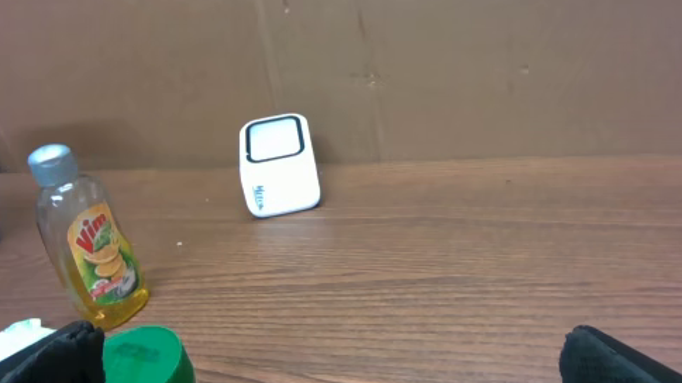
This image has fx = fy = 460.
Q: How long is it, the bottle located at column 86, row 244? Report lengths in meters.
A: 0.166 meters, roughly.
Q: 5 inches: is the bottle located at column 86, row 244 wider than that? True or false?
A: False.
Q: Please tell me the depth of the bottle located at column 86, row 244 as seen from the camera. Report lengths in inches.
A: Estimated at 14.9 inches.
